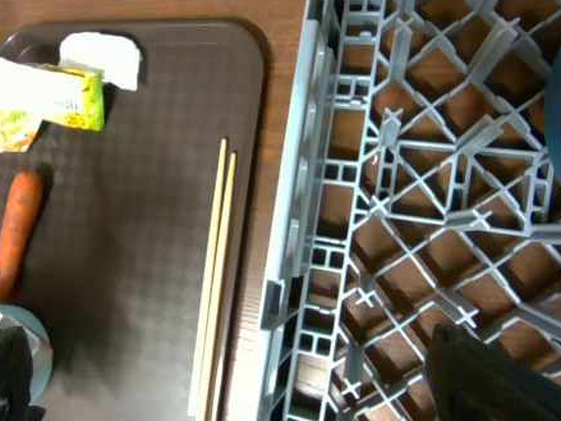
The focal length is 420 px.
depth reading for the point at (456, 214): 30.2 cm.
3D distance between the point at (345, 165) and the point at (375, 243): 6.4 cm.
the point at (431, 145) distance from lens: 31.5 cm.
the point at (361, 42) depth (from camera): 33.4 cm.
